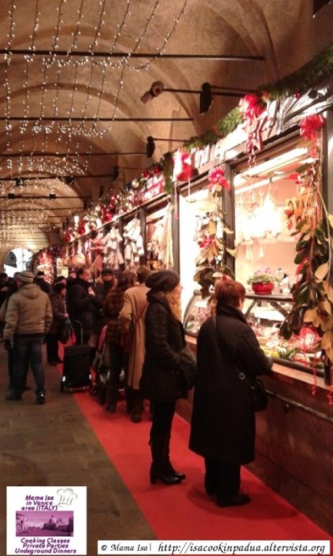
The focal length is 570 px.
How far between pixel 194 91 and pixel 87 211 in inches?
334

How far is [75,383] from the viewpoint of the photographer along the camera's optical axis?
7880 mm

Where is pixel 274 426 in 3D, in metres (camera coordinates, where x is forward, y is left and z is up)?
(4.39, -0.83, -1.14)

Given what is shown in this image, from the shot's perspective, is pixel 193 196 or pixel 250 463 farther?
pixel 193 196

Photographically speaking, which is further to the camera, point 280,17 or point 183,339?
point 280,17

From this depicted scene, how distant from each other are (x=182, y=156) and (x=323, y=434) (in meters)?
4.04

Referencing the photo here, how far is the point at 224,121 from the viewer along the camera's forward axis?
5.52 meters

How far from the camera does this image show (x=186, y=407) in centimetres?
633

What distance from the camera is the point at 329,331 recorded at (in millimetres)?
3633

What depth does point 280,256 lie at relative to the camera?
20.1 feet

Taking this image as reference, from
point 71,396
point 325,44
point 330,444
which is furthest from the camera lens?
point 71,396

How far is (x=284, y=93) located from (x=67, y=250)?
726 inches

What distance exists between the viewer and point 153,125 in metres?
11.2

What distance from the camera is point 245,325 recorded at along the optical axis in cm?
389

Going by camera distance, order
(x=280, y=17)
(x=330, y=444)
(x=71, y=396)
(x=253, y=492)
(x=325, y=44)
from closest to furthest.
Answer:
(x=330, y=444) → (x=253, y=492) → (x=325, y=44) → (x=280, y=17) → (x=71, y=396)

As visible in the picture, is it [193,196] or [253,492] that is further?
[193,196]

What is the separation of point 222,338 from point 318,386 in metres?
0.70

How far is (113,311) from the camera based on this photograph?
6703mm

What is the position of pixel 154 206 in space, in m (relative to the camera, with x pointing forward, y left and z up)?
(9.12, 0.19, 1.14)

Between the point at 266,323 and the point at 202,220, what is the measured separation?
68.1 inches

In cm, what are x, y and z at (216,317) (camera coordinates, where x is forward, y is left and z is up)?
(401, -35, -28)

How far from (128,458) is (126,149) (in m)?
9.82

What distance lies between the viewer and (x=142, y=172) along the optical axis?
920 centimetres
